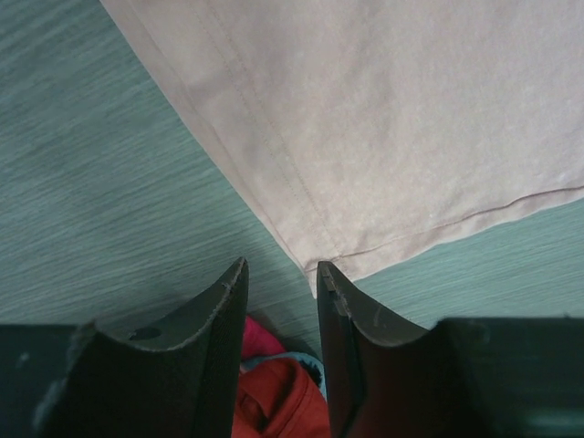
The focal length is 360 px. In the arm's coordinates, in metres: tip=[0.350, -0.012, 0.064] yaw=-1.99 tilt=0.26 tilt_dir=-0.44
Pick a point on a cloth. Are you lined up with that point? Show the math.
Cloth: at (381, 130)
Going straight down, the gripper lands at: (285, 198)
Gap right in the image ≈ 0.046 m
Gap up in the image ≈ 0.039 m
Image right, in the arm's axes = (cos(yaw), sin(yaw)) = (cos(-1.99), sin(-1.99)) = (-0.407, -0.913)
Image up, in the arm's axes = (-sin(yaw), cos(yaw)) = (0.913, -0.407)
Move = gap right × image right + gap up × image up = 0.046 × (-0.407, -0.913) + 0.039 × (0.913, -0.407) = (0.017, -0.058) m
Target = tip + move = (0.350, -0.012) + (0.017, -0.058) = (0.367, -0.070) m
Distance to move = √(0.017² + (-0.058)²) = 0.060 m
Lined up (within 0.02 m)? 0.060 ≥ 0.02, so no
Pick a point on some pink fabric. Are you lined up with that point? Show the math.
Pink fabric: at (260, 342)
Going straight down, the gripper lands at: (285, 198)
Gap right in the image ≈ -0.018 m
Gap up in the image ≈ -0.111 m
Image right, in the arm's axes = (cos(yaw), sin(yaw)) = (cos(-1.99), sin(-1.99)) = (-0.407, -0.913)
Image up, in the arm's axes = (-sin(yaw), cos(yaw)) = (0.913, -0.407)
Move = gap right × image right + gap up × image up = -0.018 × (-0.407, -0.913) + (-0.111) × (0.913, -0.407) = (-0.094, 0.062) m
Target = tip + move = (0.350, -0.012) + (-0.094, 0.062) = (0.256, 0.050) m
Distance to move = √((-0.094)² + 0.062²) = 0.113 m
Lined up (within 0.02 m)? 0.113 ≥ 0.02, so no
